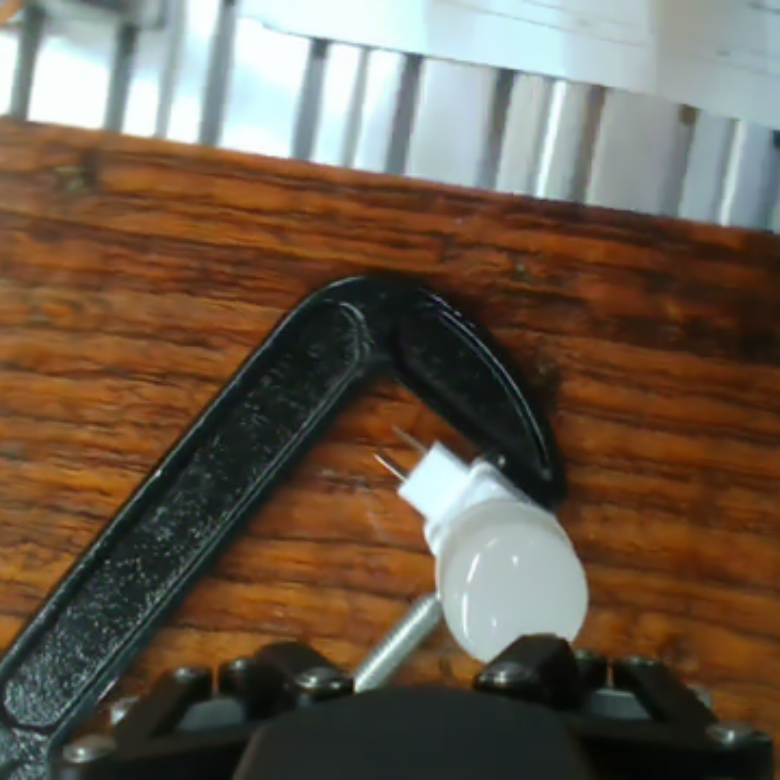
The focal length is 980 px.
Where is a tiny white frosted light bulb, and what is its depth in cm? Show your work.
Location: (510, 575)
Edges: (436, 567), (558, 522)
Size in the image = sqrt((558 - 436)**2 + (567 - 522)**2) = 130 px
Real size ~ 4.4 cm
Depth = focal length * real size / size in the image = 980 * 4.4 / 130 = 33.2 cm
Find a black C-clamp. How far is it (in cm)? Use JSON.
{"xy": [371, 328], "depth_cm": 40.3}
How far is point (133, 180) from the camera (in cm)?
41.1
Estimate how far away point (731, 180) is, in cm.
41.5
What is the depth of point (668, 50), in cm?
40.9
